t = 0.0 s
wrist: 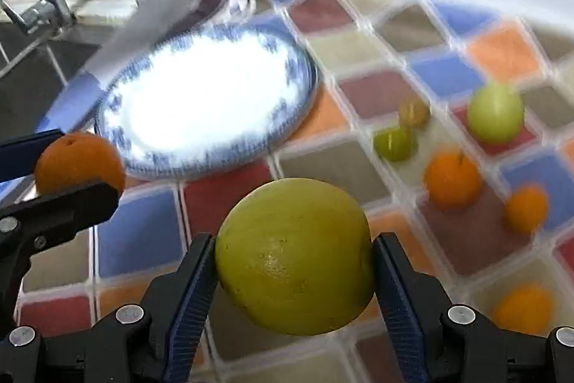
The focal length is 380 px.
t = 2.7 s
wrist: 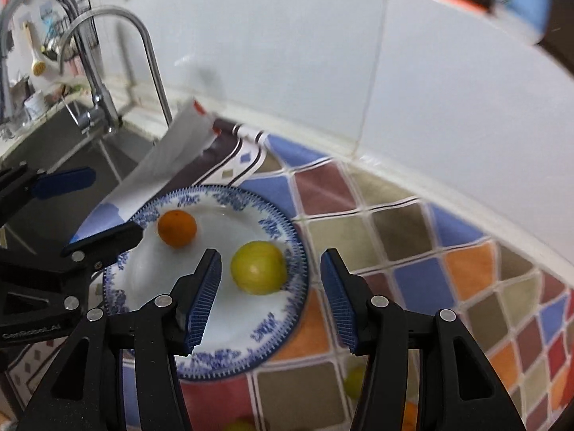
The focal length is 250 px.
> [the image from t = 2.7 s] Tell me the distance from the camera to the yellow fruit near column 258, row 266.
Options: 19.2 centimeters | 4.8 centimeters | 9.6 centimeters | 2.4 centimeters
19.2 centimeters
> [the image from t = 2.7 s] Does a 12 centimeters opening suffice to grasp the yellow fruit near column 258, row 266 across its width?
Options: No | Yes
Yes
